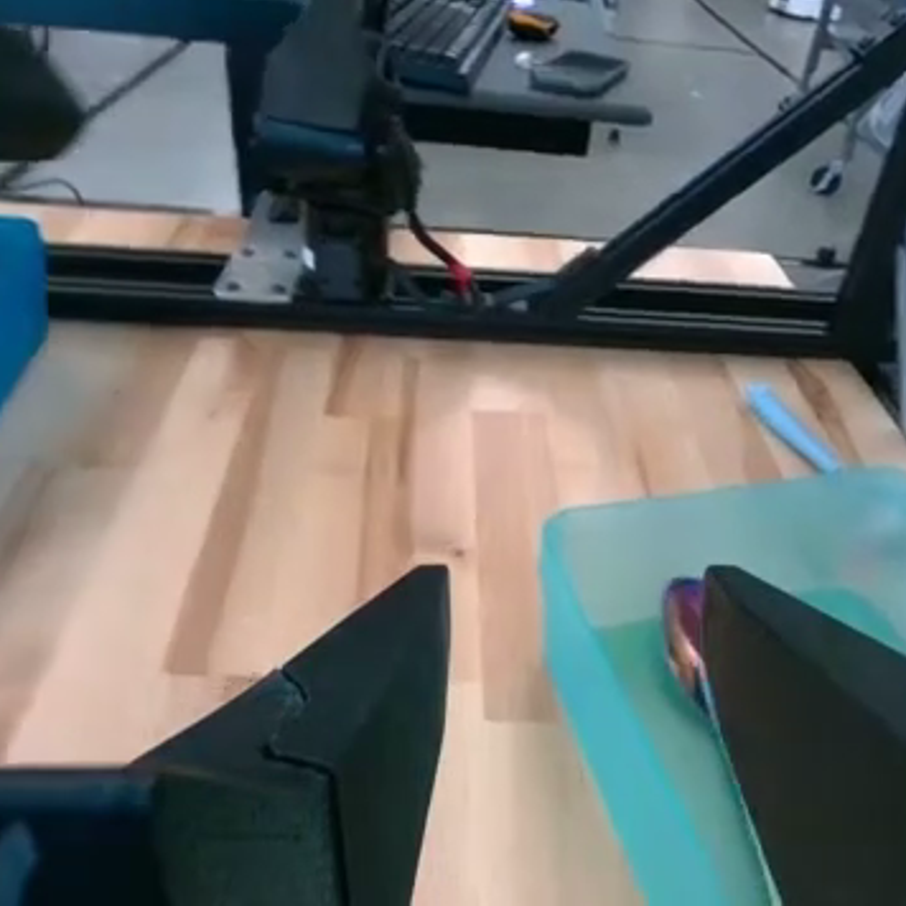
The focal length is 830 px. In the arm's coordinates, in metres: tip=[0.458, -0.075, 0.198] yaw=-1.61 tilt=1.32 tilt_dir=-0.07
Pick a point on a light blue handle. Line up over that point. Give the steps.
Light blue handle: pixel (777, 418)
Going straight down, the gripper lands: below the image
Error right in the image ~ 0.179 m
Error up in the image ~ 0.356 m
Image right, in the arm's axes = (cos(yaw), sin(yaw)) = (cos(-1.61), sin(-1.61)) = (-0.039, -0.999)
Image up, in the arm's axes = (-sin(yaw), cos(yaw)) = (0.999, -0.039)
Move = error right * image right + error up * image up = 0.179 * (-0.039, -0.999) + 0.356 * (0.999, -0.039) = (0.349, -0.193) m
Goal = tip + move = (0.458, -0.075) + (0.349, -0.193) = (0.807, -0.268) m
Length of the move = sqrt(0.349**2 + (-0.193)**2) = 0.399 m
Lined up before moving (within 0.02 m)? 0.399 >= 0.02, so no
